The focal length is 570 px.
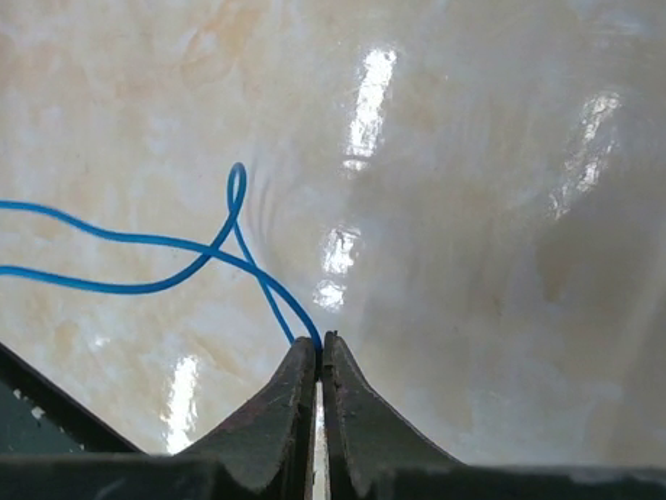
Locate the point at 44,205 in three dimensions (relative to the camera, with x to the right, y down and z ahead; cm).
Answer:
(-12.7, -2.0, 25.0)

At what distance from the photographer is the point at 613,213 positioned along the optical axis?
126 mm

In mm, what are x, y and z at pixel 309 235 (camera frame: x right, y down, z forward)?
(-7, -4, 173)

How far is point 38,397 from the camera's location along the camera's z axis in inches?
11.21

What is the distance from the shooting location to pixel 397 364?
16.4 cm

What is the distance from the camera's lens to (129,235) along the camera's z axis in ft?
0.72

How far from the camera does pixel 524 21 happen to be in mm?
130

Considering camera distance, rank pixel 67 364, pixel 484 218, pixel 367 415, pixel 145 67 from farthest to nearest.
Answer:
pixel 67 364 > pixel 145 67 > pixel 484 218 > pixel 367 415

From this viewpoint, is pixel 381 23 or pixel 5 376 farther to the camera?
pixel 5 376

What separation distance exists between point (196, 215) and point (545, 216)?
0.12 m

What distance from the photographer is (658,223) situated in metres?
0.12

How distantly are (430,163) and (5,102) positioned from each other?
0.670ft

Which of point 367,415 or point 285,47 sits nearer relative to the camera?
point 367,415

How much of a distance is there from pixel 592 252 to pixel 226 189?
114 mm

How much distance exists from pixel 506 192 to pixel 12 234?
23.4 cm

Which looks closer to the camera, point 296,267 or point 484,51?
point 484,51

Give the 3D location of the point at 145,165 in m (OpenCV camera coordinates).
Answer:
(-0.068, -0.031, 0.208)

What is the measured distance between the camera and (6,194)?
0.871ft

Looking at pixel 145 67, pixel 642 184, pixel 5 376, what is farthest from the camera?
pixel 5 376

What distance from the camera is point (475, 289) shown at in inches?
5.78

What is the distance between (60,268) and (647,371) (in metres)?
0.23

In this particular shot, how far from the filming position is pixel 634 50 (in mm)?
119

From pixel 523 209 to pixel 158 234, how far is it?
0.437 feet
